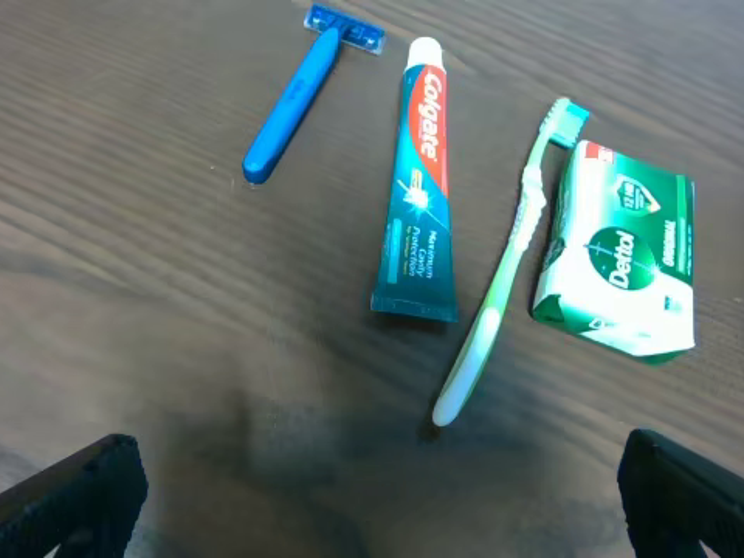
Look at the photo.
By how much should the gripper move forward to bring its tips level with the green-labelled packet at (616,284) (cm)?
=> 9.7 cm from the fingertips.
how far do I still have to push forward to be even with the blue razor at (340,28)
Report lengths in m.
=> The blue razor at (340,28) is 0.215 m ahead.
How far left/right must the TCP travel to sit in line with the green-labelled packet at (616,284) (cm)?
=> 9.3 cm to the right, roughly.
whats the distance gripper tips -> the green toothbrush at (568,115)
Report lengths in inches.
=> Approximately 8.7 in.
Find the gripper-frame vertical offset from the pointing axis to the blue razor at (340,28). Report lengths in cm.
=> The up/down move of the end effector in its own frame that lines it up with the blue razor at (340,28) is 7.5 cm up.
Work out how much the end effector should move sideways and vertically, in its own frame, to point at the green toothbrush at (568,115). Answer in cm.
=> In the gripper's frame, pointing the fingers straight at the green toothbrush at (568,115) calls for a shift of 10.1 cm to the right and 3.5 cm up.
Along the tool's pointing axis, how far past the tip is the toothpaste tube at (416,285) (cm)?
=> Estimated 10.3 cm.
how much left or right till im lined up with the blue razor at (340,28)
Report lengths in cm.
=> Roughly 1.4 cm to the left for the blue razor at (340,28).
